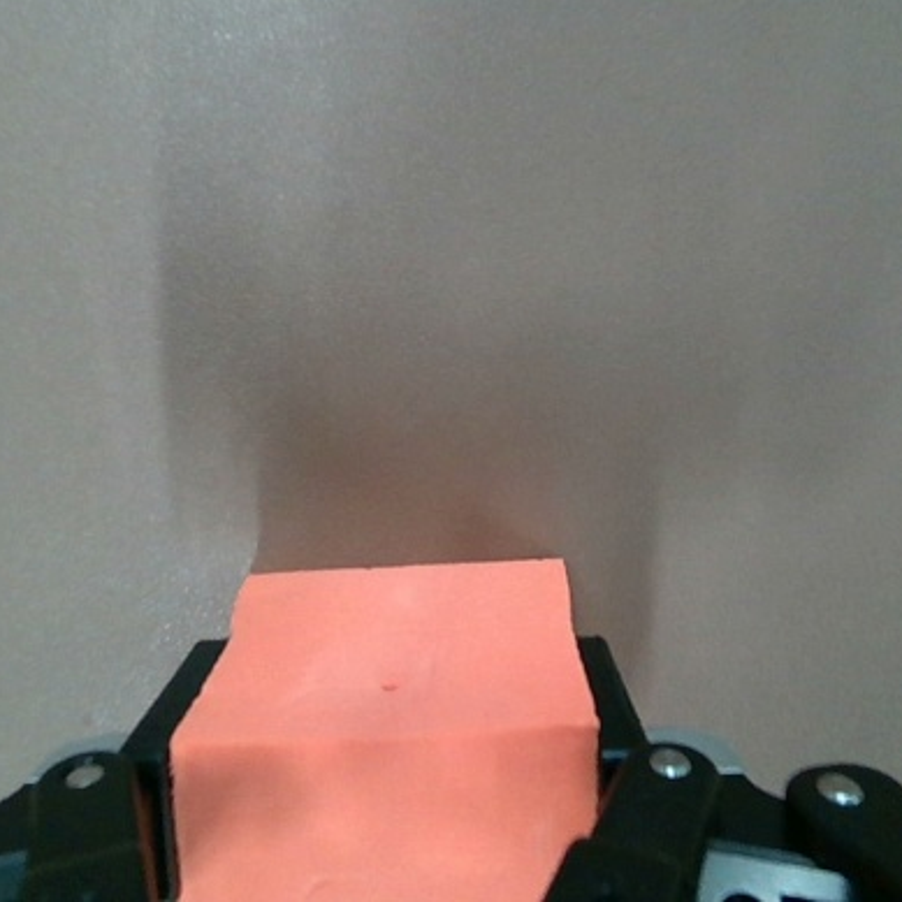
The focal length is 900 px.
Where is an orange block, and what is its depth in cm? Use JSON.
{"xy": [390, 729], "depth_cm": 12.0}
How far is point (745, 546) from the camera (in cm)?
17.6
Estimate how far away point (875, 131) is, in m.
0.163
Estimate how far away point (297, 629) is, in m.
0.149
